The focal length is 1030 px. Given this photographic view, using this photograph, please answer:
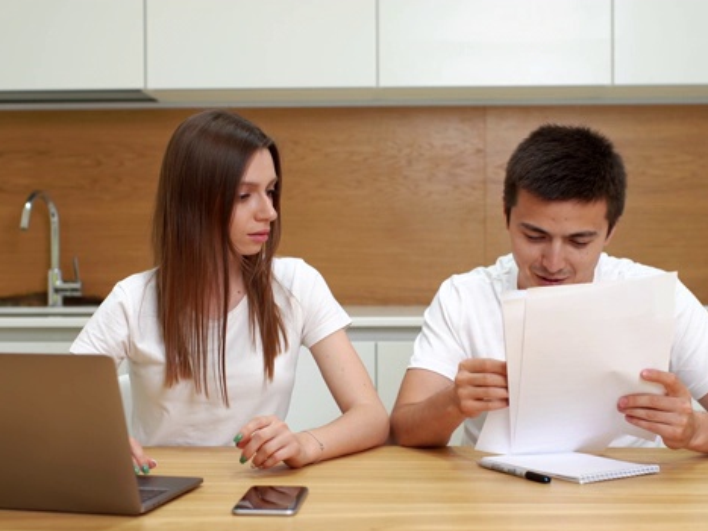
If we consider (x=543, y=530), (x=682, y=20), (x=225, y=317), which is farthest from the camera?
(x=682, y=20)

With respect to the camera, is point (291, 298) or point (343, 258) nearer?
point (291, 298)

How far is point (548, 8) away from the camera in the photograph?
2.99m

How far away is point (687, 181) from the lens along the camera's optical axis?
11.0 feet

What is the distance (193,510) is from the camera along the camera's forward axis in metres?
1.17

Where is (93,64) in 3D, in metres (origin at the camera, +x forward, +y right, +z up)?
(3.03, -0.77, 0.59)

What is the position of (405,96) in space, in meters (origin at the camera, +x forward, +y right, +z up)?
(3.24, 0.16, 0.53)

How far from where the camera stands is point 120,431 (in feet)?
3.60

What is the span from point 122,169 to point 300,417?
1.36 m

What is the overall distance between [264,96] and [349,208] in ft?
1.51

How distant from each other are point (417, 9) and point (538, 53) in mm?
372

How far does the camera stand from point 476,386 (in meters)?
1.43

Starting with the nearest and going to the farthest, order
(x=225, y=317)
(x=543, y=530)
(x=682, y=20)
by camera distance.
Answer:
1. (x=543, y=530)
2. (x=225, y=317)
3. (x=682, y=20)

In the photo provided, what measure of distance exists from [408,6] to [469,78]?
0.89ft

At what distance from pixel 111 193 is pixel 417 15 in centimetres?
116

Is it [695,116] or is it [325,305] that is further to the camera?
[695,116]

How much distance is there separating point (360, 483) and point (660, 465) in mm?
429

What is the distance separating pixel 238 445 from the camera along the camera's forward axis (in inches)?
54.5

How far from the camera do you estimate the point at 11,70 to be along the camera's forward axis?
3044mm

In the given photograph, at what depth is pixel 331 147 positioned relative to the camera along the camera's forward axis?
3.37 metres

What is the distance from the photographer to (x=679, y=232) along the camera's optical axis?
3.34 meters

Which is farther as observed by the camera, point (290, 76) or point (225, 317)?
point (290, 76)

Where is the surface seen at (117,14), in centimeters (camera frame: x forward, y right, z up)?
(302, -69, 73)
